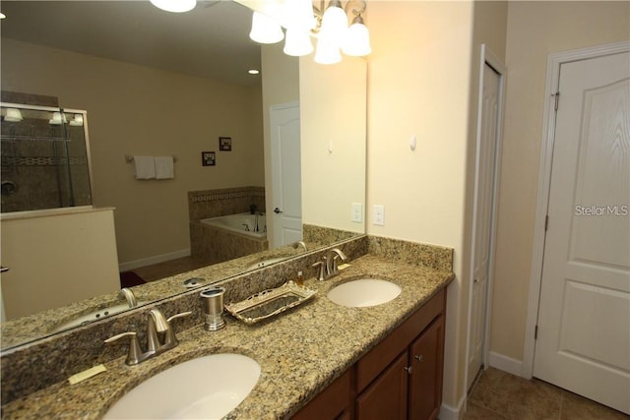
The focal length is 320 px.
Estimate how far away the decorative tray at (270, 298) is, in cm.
126.4
